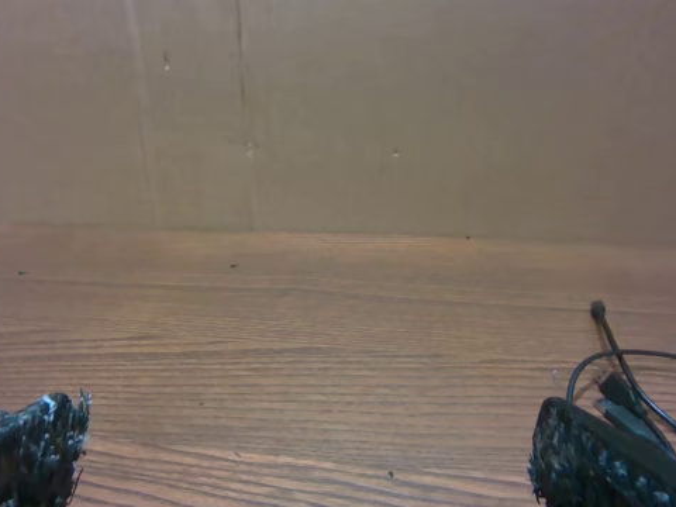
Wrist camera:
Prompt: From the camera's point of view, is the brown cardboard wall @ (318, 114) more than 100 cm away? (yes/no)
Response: No

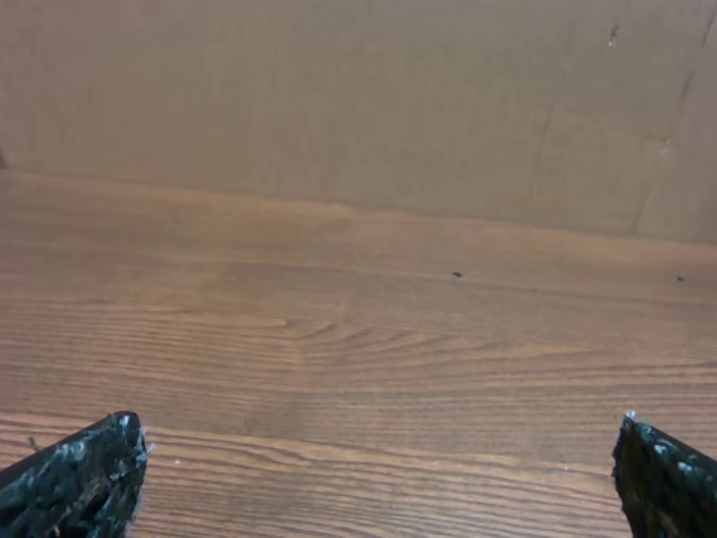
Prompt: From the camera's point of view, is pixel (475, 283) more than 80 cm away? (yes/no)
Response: No

